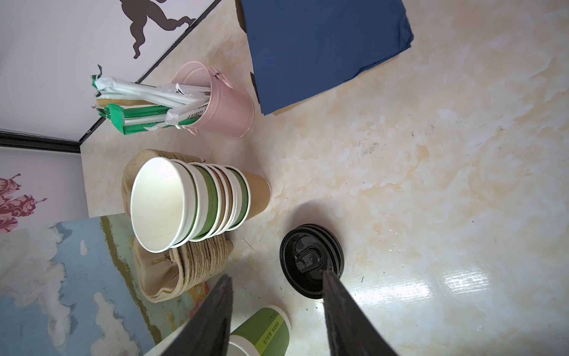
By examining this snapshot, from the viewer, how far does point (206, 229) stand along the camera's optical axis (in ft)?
0.753

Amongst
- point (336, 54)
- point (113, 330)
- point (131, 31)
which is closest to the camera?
point (336, 54)

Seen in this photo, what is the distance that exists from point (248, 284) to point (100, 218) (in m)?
0.281

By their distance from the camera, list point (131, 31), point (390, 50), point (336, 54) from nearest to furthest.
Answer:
point (390, 50), point (336, 54), point (131, 31)

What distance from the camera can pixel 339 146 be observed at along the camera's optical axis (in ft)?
1.050

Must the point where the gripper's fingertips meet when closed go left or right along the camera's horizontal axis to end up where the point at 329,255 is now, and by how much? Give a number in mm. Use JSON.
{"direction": "right", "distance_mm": 69}

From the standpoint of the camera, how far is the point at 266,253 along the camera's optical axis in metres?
0.367

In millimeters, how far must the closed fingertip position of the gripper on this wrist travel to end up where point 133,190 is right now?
210

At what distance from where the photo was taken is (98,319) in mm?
286

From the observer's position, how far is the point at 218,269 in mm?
338

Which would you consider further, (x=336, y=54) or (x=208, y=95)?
(x=208, y=95)

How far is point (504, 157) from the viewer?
0.774 ft

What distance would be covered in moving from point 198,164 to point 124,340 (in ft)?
0.896

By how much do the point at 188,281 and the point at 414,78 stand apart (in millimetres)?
418

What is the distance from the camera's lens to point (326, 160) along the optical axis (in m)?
0.328

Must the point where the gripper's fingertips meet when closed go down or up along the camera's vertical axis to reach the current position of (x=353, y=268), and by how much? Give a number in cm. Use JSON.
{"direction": "down", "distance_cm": 8.6}

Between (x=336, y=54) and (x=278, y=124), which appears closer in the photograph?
(x=336, y=54)

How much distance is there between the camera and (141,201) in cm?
22.7

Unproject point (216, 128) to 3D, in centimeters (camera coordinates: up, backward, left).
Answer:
(6.8, -33.5, 10.2)

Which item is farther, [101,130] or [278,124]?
[101,130]

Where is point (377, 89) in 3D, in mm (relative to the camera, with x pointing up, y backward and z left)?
(116, -301, -151)

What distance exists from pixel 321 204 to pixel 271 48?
241mm

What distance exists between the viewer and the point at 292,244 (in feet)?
1.019

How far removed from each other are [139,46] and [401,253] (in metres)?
0.714

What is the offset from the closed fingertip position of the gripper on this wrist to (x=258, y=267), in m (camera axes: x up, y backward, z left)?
(-0.116, -0.277, 0.035)

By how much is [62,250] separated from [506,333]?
580mm

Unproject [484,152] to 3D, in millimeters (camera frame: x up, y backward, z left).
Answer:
(21, -244, -254)
